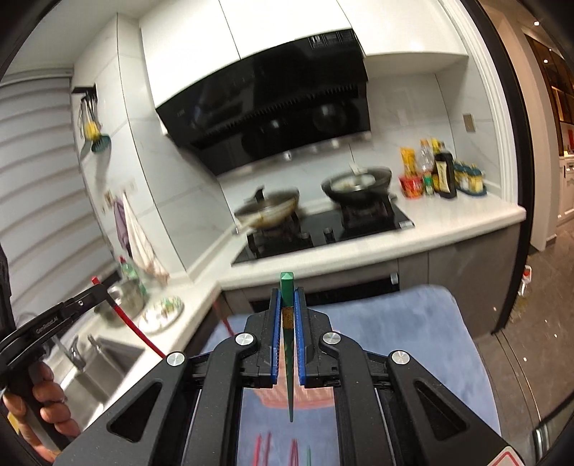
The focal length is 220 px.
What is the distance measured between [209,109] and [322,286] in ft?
2.79

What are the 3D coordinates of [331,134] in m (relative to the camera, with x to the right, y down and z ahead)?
(0.212, -0.527, 1.001)

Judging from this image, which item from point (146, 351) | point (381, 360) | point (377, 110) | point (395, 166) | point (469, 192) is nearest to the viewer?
point (381, 360)

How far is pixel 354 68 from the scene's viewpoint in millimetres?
627

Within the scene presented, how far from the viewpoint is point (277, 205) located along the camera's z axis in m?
0.93

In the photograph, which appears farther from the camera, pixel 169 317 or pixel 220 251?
pixel 220 251

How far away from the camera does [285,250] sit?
891mm

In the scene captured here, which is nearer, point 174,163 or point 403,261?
point 403,261

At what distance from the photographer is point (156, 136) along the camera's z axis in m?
0.78

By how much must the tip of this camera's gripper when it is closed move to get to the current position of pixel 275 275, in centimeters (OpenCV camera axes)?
(-4.7, 8.5, 64.9)

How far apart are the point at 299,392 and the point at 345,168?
1095 mm

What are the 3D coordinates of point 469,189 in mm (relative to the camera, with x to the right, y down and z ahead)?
(884, -252, 794)

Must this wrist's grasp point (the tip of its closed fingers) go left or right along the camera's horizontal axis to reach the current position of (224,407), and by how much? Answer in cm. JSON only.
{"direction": "left", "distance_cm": 1.7}

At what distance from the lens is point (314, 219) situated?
1124mm

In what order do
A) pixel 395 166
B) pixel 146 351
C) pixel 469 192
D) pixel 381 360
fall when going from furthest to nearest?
pixel 395 166
pixel 469 192
pixel 146 351
pixel 381 360

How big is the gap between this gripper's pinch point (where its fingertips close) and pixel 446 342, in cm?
43.6

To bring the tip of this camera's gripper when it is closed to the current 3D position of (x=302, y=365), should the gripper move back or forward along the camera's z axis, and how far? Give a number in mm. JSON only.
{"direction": "back", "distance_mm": 63}

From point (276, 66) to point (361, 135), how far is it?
1.818 ft

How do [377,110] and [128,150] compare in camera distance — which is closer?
[128,150]

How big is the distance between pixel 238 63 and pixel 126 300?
102.4cm

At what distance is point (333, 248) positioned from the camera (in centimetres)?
78.3

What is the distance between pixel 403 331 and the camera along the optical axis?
428mm

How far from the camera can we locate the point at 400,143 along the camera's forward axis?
3.366 feet

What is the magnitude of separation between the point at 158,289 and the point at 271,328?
1.06 m

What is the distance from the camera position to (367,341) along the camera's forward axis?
44.3 centimetres

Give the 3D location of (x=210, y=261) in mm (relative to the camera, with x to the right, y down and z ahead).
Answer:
(-377, 99, 1033)

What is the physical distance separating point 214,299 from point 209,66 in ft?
3.10
